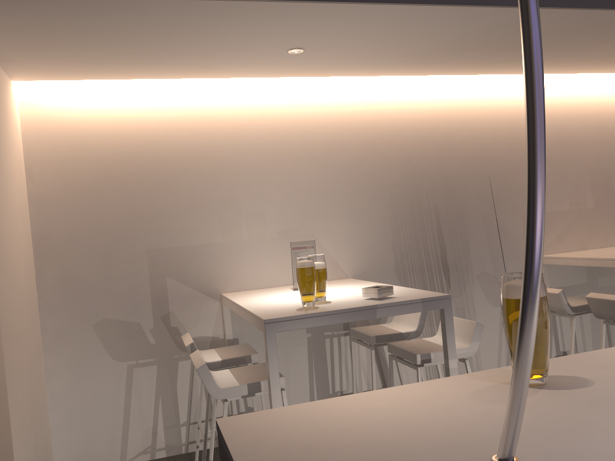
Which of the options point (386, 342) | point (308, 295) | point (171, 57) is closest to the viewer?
point (308, 295)

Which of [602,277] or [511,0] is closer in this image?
[511,0]

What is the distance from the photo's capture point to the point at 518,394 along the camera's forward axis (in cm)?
85

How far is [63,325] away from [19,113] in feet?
4.69

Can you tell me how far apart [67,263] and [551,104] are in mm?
4093

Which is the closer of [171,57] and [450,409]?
[450,409]

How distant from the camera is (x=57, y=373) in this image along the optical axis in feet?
12.6

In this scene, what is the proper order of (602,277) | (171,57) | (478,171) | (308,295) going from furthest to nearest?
(602,277) > (478,171) > (171,57) > (308,295)

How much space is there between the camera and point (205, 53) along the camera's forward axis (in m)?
3.49

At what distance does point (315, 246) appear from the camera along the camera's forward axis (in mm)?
4373

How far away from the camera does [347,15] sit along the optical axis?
3.06 m

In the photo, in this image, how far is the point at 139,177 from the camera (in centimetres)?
403

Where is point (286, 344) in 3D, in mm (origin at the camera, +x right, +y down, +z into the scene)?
(-155, 849, 4293)

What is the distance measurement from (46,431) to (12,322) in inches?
40.5

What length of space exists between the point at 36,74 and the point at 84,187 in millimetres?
771

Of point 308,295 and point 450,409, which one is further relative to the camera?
point 308,295

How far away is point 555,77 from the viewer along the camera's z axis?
5.01 m

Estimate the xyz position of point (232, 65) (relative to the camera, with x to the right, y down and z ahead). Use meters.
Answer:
(-0.49, -1.07, 3.77)

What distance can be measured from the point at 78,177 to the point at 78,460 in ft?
6.24

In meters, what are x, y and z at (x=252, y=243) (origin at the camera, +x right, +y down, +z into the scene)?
(-0.40, 0.10, 4.24)

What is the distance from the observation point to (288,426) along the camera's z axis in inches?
46.2

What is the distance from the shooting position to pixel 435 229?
15.3ft

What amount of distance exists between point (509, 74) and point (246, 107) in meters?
2.15
